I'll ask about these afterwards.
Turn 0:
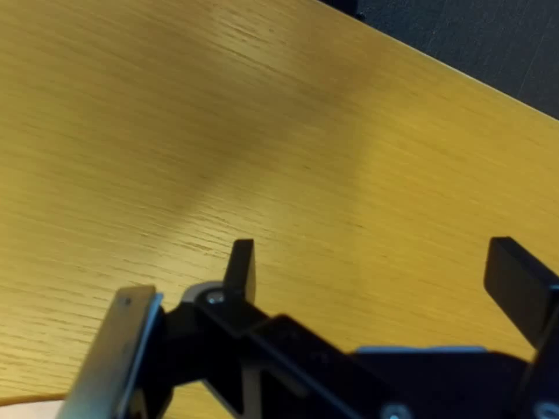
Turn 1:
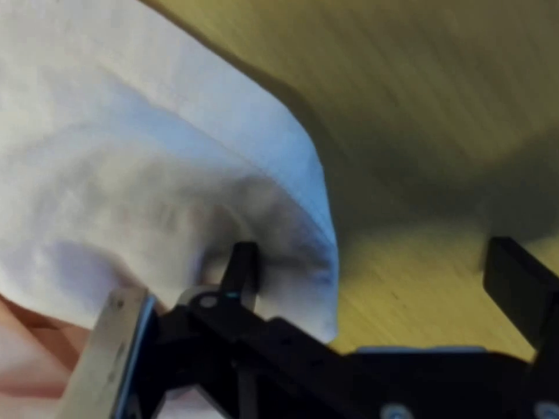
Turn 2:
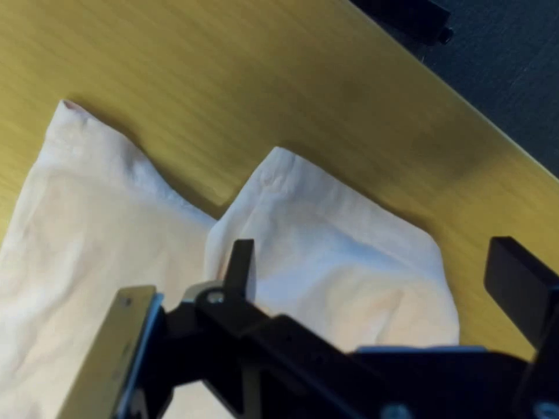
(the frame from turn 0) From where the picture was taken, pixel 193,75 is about nine inches away.
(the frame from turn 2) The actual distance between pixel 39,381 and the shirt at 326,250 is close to seven inches.
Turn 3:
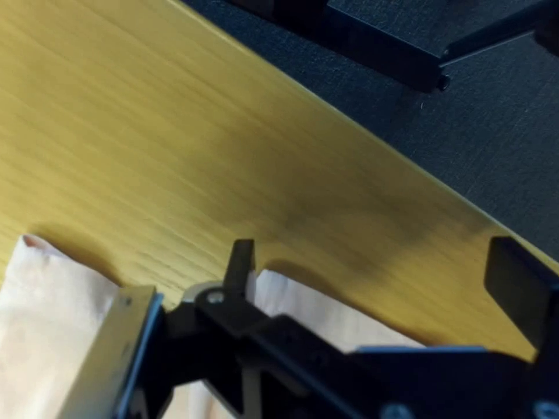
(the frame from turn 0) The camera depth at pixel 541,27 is forty-two inches.
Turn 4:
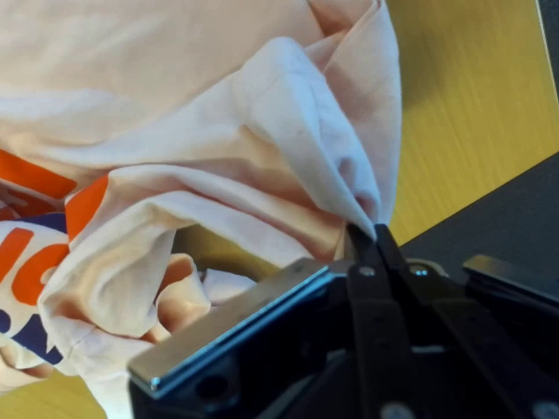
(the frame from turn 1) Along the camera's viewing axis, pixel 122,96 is five inches out.
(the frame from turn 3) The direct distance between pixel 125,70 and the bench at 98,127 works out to one inch.
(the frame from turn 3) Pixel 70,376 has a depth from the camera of eight inches.
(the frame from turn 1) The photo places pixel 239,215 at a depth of six inches.
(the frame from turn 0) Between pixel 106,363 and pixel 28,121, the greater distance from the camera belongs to pixel 28,121.
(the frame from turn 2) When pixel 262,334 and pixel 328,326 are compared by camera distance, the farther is pixel 328,326.
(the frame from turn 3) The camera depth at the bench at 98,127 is seven inches.
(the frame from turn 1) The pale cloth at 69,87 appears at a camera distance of five inches.
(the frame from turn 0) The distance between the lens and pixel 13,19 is nine inches.
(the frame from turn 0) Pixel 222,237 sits ten inches from the camera.
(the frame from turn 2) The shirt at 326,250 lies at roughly nine inches from the camera.
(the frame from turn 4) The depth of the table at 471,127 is ten inches.
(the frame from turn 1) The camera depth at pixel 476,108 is five inches.
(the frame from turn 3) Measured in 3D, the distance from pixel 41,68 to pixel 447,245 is seven inches.
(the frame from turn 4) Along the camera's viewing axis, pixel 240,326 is four inches out.
